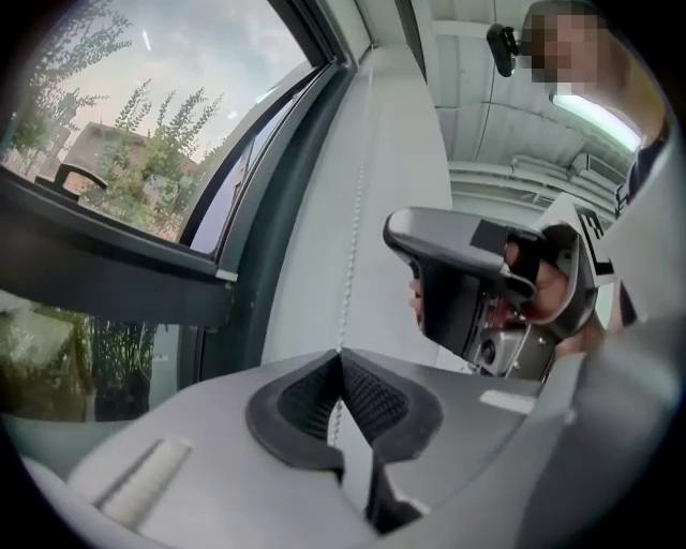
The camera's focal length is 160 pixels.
**Question:** Depth estimate for pixel <295, 134>, please. Use a full sentence.
**Answer:** The z-distance from the camera to pixel <295, 134> is 26.3 centimeters.

**Question:** Which is the more distant of pixel <203, 199> and pixel <466, 187>? Use a full sentence.
**Answer:** Measured from the camera, the farther of pixel <203, 199> and pixel <466, 187> is pixel <466, 187>.

**Question:** How far away does pixel <361, 379> sit from the point where this was shot? Use a full sentence.
**Answer:** Looking through the camera, pixel <361, 379> is about 8.0 centimeters away.

